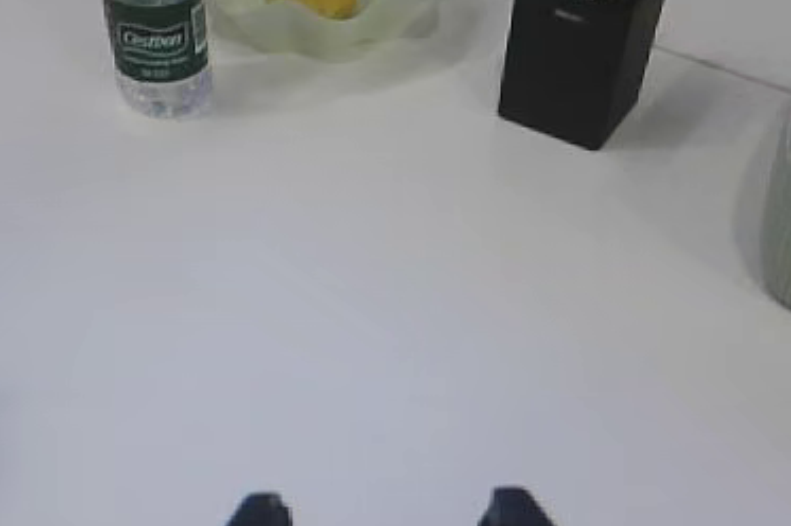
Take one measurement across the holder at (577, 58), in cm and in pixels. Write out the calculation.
True size ≈ 8.7 cm
Edge pixels: (510, 31), (644, 61)
Size in pixels = √((644 − 510)² + (61 − 31)²) = 137 px
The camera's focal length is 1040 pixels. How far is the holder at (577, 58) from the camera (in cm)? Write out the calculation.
Depth = focal length × true size ÷ size in pixels = 1040 × 8.7 ÷ 137 = 66.0 cm
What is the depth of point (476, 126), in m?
0.680
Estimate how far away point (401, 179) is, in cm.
63.9
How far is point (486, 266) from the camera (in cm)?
58.4
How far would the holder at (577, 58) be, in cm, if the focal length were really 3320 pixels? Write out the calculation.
Depth = focal length × true size ÷ size in pixels = 3320 × 8.7 ÷ 137 = 210.8 cm
